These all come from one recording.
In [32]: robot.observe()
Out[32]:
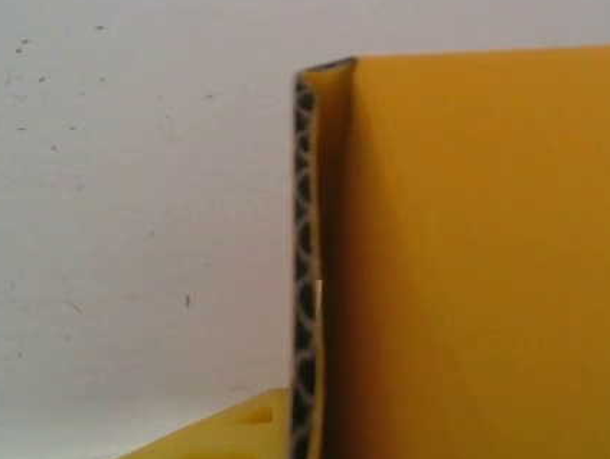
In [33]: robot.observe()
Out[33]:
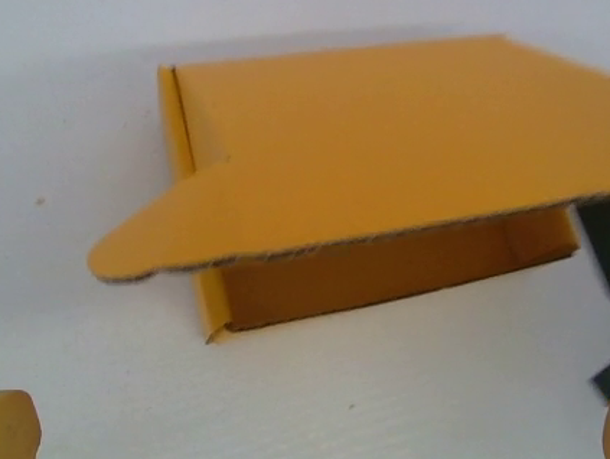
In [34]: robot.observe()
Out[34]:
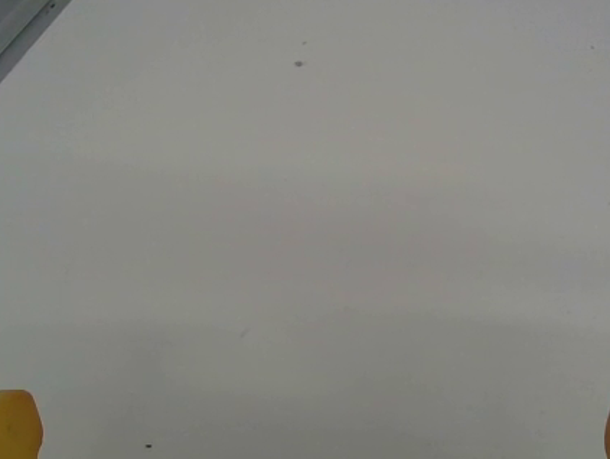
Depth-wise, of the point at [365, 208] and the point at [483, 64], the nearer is the point at [365, 208].
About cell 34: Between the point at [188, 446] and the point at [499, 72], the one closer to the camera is the point at [188, 446].
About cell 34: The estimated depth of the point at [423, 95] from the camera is 0.268 meters.
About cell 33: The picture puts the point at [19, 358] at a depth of 0.210 meters.
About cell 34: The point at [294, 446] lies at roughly 0.161 meters from the camera.
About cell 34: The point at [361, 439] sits 0.162 meters from the camera.
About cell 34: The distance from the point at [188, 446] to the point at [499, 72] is 0.225 meters.
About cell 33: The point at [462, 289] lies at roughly 0.255 meters from the camera.
